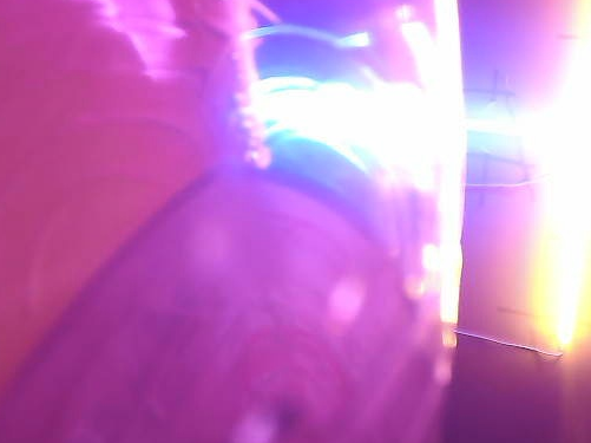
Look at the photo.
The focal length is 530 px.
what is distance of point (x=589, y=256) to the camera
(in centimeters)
154.0 centimeters
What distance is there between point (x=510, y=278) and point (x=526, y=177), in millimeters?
305 millimeters
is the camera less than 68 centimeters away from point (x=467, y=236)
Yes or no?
no
